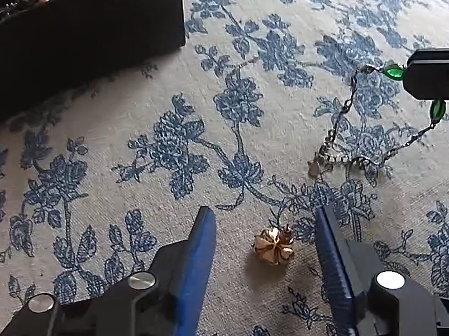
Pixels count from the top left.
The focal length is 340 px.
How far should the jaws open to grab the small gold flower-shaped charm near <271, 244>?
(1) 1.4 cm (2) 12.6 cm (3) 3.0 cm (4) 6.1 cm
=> (1) 1.4 cm
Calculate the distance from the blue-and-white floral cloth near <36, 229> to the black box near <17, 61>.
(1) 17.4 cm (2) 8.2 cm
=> (2) 8.2 cm
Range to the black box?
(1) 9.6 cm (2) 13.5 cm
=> (2) 13.5 cm
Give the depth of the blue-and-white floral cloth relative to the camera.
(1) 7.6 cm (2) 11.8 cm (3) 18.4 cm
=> (2) 11.8 cm
